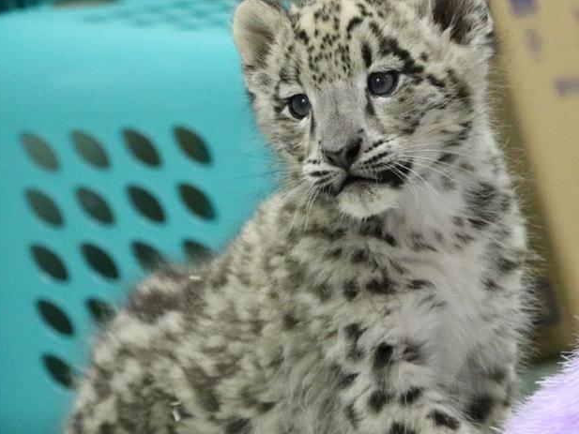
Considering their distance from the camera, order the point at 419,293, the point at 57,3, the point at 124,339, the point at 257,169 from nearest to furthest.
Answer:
the point at 419,293, the point at 124,339, the point at 257,169, the point at 57,3

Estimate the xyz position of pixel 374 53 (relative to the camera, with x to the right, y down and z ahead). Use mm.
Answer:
(145, -277, 2501)

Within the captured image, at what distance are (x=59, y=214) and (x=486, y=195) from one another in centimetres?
263

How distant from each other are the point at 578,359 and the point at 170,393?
93cm

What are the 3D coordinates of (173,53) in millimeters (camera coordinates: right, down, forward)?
(-353, -495, 4516)

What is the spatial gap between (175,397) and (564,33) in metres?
2.58

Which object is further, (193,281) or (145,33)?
(145,33)

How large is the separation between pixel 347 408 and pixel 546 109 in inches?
102

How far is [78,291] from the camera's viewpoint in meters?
4.57

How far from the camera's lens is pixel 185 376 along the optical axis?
9.35 ft

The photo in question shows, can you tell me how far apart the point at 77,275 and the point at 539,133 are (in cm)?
158

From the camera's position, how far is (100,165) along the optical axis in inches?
200

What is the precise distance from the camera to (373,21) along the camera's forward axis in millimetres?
2539

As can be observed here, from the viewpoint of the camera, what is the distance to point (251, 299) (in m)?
2.80

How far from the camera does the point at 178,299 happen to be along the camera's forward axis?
3022 millimetres

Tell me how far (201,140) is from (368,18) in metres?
1.99

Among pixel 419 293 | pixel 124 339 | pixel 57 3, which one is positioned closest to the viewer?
pixel 419 293

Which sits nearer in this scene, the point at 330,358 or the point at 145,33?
the point at 330,358

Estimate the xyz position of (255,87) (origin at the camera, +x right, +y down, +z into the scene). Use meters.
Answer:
(-0.06, -0.24, 2.77)

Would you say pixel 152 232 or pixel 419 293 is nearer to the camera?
pixel 419 293

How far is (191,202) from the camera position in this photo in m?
4.91

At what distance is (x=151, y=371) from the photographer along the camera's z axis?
9.55 ft

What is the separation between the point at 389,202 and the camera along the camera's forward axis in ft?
8.09
